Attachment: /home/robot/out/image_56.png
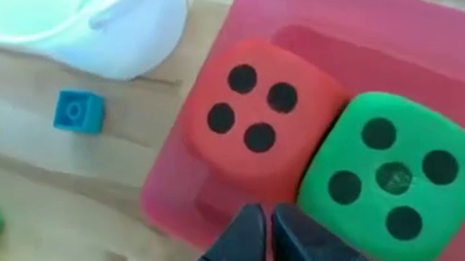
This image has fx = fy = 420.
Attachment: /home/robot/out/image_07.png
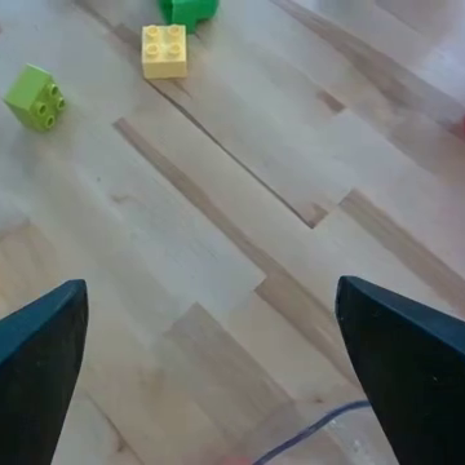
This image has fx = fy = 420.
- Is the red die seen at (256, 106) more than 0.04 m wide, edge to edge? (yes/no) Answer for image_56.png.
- Yes
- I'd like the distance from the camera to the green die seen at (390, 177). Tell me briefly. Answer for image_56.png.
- Roughly 0.210 m from the viewpoint.
